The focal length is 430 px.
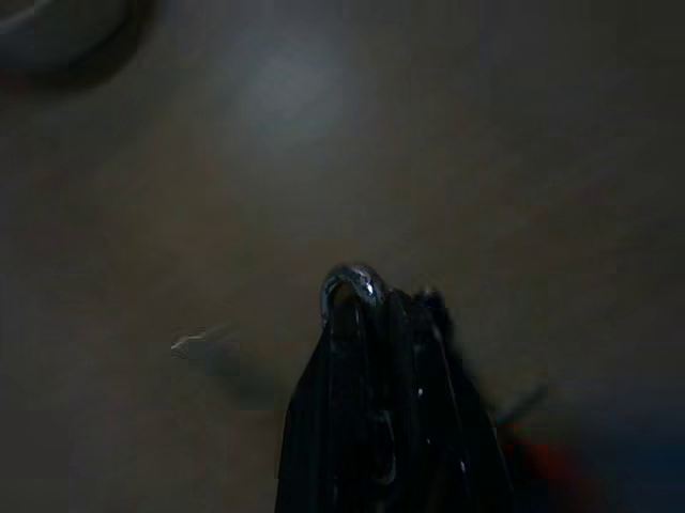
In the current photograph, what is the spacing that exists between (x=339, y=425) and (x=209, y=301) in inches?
3.54

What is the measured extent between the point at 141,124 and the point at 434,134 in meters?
0.105

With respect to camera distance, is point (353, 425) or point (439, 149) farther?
point (439, 149)

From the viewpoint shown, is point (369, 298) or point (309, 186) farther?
point (309, 186)

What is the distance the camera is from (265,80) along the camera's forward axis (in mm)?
145

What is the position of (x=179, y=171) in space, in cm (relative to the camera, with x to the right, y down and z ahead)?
(-5.8, -3.0, 15.1)

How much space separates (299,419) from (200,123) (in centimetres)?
11.6

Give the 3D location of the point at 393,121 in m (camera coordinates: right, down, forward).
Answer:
(0.016, -0.043, 0.135)

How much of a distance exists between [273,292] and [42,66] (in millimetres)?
126

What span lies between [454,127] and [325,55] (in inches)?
1.93

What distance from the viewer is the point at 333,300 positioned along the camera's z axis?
131mm

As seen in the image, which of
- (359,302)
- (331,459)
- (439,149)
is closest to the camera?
(331,459)

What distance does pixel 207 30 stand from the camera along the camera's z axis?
151 millimetres

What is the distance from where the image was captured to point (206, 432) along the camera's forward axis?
141 mm

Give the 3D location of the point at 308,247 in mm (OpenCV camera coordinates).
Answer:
(-11, -3, 138)

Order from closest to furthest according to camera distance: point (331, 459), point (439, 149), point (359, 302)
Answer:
point (331, 459), point (359, 302), point (439, 149)

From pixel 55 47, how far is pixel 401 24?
124 millimetres

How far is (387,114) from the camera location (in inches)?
5.33

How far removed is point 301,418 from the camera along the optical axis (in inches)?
2.81

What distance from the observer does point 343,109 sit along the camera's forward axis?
0.138 metres

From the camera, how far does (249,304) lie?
141 mm

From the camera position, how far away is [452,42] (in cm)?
13.2

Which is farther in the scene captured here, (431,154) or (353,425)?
(431,154)
